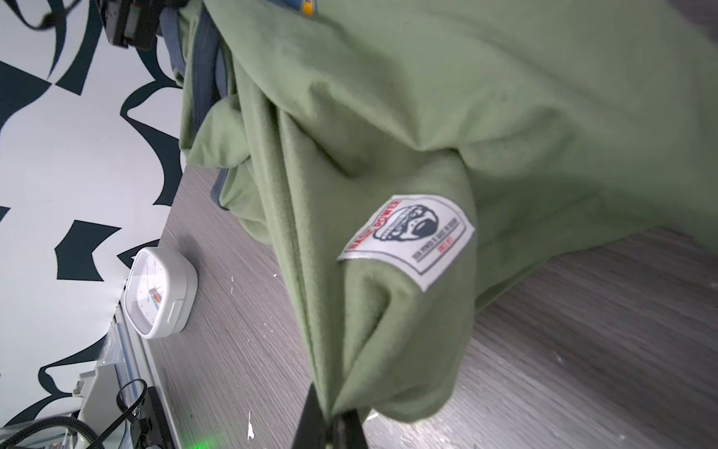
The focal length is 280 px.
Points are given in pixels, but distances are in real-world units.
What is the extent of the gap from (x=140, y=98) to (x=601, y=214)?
542 mm

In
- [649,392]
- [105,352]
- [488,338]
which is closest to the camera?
[649,392]

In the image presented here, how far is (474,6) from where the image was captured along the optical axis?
13.1 centimetres

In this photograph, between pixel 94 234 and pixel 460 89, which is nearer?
pixel 460 89

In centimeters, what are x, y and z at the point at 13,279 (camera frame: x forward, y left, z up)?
(36.0, 50.7, -7.4)

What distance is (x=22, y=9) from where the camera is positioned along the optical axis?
11.70 inches

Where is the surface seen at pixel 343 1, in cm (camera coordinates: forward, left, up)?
(16.4, 1.0, 12.0)

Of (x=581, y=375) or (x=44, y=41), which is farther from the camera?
(x=44, y=41)

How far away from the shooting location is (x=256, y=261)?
275mm

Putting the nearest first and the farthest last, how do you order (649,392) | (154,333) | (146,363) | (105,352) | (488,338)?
1. (649,392)
2. (488,338)
3. (154,333)
4. (146,363)
5. (105,352)

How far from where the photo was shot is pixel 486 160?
0.129 m

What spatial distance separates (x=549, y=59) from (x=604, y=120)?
0.031 meters

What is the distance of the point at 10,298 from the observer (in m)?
0.365

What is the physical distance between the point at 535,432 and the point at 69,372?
0.706 meters

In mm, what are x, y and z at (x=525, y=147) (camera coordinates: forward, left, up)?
(125, -69, 30)

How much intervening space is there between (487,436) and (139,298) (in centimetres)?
41.2

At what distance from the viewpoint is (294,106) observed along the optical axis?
0.128 meters

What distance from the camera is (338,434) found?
0.069 m

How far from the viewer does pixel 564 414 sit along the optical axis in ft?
0.416

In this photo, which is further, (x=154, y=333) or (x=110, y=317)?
(x=110, y=317)

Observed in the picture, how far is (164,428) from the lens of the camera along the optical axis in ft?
1.031

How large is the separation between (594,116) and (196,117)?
0.240 metres

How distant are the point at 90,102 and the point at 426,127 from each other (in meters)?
0.482
